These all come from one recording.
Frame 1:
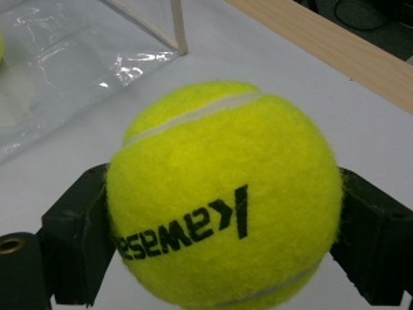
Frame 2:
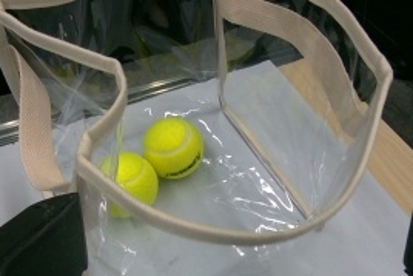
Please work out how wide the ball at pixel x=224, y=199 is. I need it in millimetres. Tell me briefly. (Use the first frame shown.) 56 millimeters wide.
